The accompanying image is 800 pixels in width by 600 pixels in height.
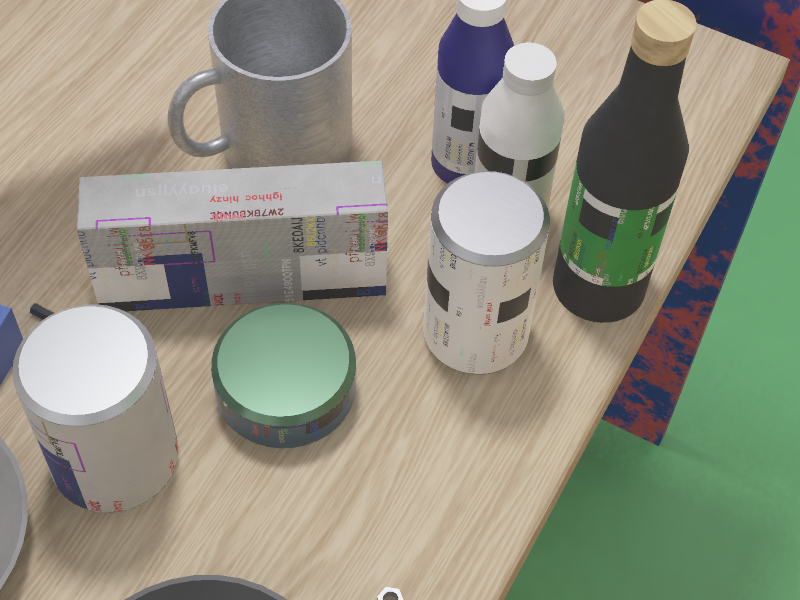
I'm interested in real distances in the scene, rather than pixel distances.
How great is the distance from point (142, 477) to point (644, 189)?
0.319 m

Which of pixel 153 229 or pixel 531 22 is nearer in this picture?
pixel 153 229

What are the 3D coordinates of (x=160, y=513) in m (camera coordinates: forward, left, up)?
(0.770, 0.137, -0.122)

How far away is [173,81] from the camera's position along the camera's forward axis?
95.8 centimetres

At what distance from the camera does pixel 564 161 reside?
0.925 m

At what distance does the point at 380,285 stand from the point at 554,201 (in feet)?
0.463

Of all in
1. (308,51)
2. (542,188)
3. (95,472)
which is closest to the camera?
(95,472)

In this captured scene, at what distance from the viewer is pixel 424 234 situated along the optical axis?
2.909ft

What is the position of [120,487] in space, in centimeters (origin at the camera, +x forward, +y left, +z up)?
(74.2, 15.4, -10.3)

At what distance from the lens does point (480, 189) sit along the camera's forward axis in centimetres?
75.2

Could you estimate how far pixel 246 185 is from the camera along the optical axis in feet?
2.606

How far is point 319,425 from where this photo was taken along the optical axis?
2.561 feet

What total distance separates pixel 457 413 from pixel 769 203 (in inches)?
40.21

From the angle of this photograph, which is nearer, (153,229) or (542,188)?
(153,229)

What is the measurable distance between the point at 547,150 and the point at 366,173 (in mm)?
110

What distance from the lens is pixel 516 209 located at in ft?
2.444

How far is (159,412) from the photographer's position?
2.376 ft
